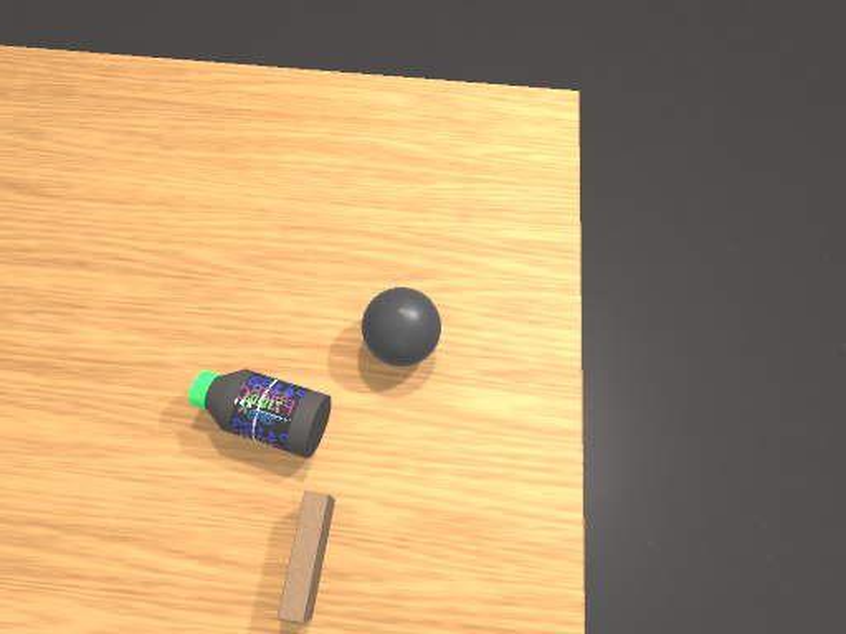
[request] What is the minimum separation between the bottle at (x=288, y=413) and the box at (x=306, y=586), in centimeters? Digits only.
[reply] 2.6
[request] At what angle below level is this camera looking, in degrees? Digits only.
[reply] 67
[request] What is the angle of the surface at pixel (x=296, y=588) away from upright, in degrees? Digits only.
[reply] 90
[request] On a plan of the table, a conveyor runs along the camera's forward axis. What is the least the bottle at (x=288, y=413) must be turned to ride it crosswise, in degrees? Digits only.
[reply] 18
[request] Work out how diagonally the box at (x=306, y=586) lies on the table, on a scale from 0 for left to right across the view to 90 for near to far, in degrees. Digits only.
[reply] 82
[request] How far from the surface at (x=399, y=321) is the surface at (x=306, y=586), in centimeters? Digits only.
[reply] 19.9
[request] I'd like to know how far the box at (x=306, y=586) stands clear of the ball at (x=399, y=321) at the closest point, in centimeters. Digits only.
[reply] 11.1
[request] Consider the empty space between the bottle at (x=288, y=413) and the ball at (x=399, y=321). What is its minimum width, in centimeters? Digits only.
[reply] 4.7
